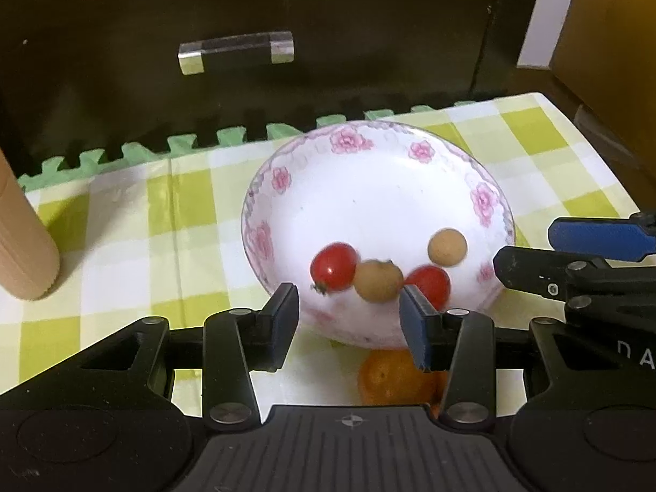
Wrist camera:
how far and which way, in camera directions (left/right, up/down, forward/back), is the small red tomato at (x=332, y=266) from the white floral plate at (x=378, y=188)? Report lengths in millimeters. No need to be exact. left 32, down 49, back 70
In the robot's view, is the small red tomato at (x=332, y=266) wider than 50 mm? no
